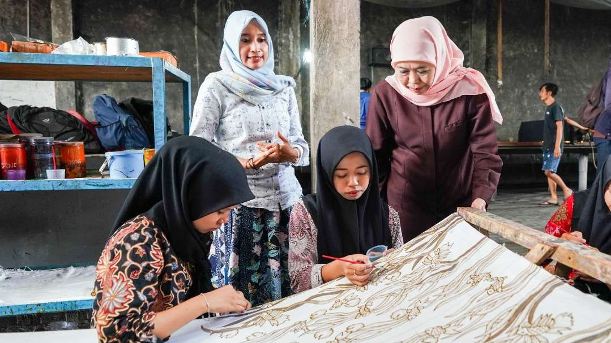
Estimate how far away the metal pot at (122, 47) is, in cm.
206.6
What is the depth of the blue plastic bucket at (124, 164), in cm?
211.5
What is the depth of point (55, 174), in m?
2.02
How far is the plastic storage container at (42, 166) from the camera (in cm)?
201.6
